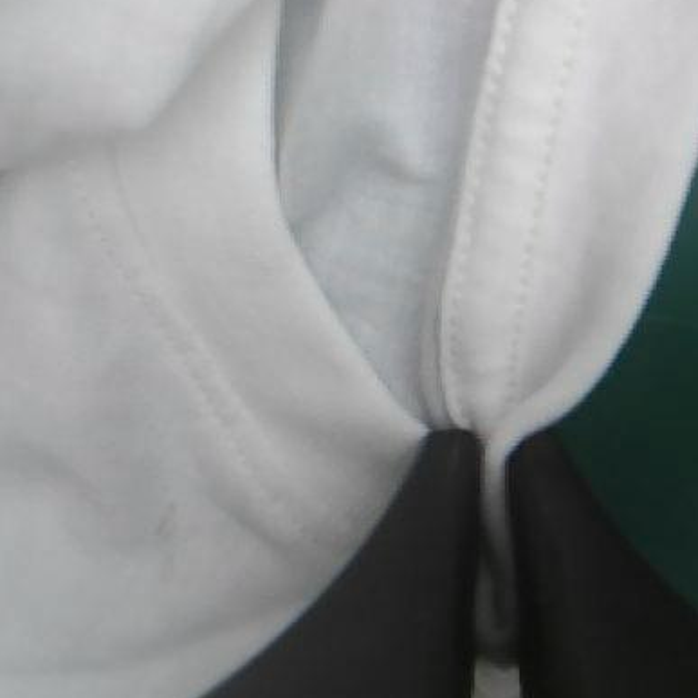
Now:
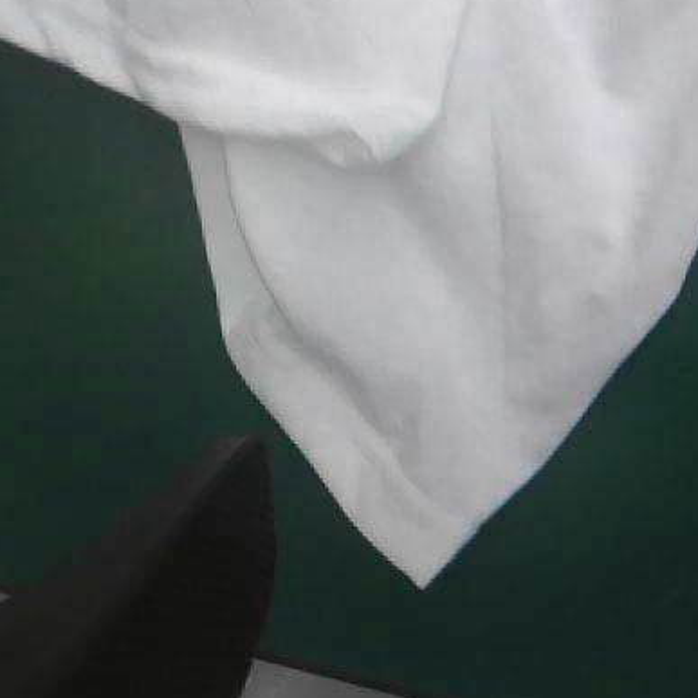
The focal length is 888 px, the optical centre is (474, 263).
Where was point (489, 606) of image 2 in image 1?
out of view
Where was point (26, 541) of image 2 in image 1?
out of view
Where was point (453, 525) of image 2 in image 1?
out of view
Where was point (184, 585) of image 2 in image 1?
on the gripper
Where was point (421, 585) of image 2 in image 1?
out of view
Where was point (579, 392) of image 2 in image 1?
out of view
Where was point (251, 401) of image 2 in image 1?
out of view
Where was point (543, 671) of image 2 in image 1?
out of view
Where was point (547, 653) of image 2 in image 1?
out of view
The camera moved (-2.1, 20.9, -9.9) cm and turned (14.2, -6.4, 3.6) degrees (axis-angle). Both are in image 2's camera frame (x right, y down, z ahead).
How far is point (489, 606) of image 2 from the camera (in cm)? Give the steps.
Same point in image 1: out of view, so can't triangulate
Depth ≈ 23.3 cm
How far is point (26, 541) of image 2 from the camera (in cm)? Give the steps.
Same point in image 1: out of view, so can't triangulate
Depth ≈ 26.6 cm
